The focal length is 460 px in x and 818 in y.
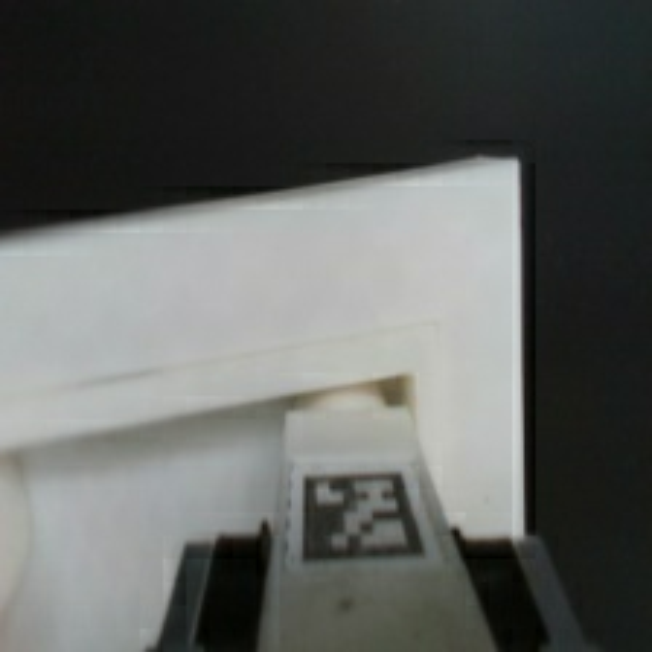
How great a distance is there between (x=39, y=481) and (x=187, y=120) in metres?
0.078

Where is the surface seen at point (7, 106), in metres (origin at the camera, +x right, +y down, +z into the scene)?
(-0.094, -0.035, 0.134)

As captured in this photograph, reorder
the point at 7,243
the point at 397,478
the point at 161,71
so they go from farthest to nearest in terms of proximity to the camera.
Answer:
1. the point at 161,71
2. the point at 7,243
3. the point at 397,478

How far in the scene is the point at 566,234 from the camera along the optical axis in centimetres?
14.1

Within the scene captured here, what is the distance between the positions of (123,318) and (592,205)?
0.134 m

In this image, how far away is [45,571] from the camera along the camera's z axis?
14.6 cm

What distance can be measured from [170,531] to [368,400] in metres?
0.071

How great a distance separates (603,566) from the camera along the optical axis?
0.155m

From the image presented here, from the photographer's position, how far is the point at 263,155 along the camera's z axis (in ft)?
0.448

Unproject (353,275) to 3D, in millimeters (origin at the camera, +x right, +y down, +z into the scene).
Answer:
(6, -6, 113)

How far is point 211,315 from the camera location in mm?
113

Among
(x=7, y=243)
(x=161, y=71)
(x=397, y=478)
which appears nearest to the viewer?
(x=397, y=478)

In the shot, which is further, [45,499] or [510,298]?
[45,499]

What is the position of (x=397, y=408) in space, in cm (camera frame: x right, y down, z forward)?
(1.7, 1.3, 11.9)

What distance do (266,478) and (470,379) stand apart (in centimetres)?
6.5

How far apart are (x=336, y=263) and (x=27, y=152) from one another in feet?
0.312

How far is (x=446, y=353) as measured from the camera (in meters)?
0.115

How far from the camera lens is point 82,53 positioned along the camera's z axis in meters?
0.132

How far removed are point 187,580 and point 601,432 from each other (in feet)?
0.433

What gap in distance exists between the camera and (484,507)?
0.391ft

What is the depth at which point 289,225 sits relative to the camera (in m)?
0.111

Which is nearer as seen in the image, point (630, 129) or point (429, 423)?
point (429, 423)
